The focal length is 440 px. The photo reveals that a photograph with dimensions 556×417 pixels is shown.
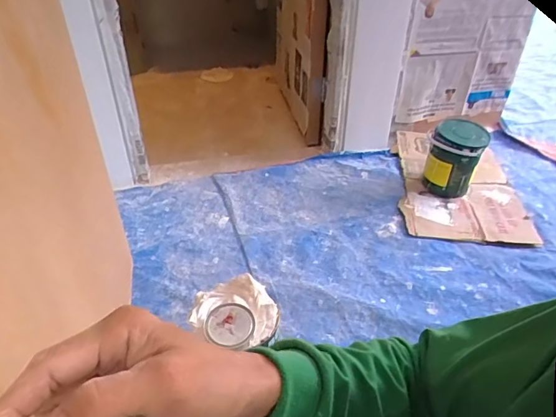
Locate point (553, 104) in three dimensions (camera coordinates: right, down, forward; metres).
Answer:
(1.499, -0.565, 2.420)

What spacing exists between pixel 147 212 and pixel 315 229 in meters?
0.57

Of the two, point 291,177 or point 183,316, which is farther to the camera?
point 291,177

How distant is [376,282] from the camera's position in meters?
1.26

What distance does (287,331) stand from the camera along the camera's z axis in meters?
1.14

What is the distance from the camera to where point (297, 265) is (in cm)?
131.6

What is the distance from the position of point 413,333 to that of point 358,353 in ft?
2.77

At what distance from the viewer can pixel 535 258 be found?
1357 mm

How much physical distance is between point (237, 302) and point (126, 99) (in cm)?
86.8

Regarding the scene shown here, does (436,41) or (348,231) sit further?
(436,41)

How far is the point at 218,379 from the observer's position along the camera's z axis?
0.759 feet

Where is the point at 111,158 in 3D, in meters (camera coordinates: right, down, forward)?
(-0.587, -0.176, 1.563)

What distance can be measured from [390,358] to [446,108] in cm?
188.8

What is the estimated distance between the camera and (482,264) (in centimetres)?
133.8

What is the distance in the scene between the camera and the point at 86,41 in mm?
1320

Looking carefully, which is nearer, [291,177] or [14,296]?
[14,296]

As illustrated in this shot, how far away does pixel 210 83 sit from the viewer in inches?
99.80

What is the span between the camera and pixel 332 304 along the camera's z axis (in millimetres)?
1197

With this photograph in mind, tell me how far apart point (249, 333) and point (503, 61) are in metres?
1.81

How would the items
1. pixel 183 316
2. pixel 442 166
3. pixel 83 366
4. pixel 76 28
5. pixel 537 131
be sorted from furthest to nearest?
pixel 537 131, pixel 442 166, pixel 76 28, pixel 183 316, pixel 83 366

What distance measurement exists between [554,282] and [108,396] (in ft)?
4.55

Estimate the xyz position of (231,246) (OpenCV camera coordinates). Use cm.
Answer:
(-14.3, 11.8, 137.4)

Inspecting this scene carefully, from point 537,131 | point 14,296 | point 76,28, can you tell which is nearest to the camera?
point 14,296
